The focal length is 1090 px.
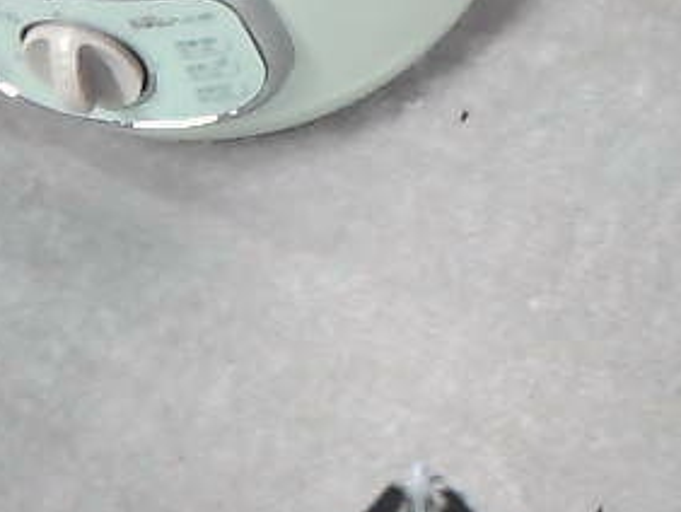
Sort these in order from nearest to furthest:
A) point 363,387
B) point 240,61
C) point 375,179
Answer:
point 240,61 → point 363,387 → point 375,179

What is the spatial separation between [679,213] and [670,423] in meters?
0.081

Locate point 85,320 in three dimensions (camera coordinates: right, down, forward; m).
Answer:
(-0.096, 0.025, 0.424)

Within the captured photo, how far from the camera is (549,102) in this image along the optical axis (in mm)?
427

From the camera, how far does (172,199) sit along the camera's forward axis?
0.439m

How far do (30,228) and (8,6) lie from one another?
0.115m

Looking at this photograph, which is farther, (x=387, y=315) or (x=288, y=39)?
(x=387, y=315)

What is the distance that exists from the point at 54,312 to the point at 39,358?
0.019 meters

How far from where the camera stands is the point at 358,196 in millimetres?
426

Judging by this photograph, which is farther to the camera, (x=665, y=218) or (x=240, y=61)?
(x=665, y=218)

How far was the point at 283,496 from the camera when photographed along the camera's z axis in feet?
1.260

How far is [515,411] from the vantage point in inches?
15.02

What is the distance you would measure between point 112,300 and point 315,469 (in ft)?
0.345

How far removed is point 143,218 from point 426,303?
118 millimetres

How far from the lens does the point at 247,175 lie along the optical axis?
1.434 ft

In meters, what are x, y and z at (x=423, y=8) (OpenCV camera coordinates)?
(0.030, -0.089, 0.392)

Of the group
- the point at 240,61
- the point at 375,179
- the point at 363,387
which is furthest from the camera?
the point at 375,179

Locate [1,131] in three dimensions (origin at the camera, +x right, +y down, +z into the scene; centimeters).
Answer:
(-13.8, -5.1, 46.4)

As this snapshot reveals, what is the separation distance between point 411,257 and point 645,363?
9.6 cm

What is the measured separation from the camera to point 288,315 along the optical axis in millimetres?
411

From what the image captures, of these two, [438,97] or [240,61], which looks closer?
[240,61]

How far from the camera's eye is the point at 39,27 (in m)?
0.352

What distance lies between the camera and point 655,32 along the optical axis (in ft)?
1.415
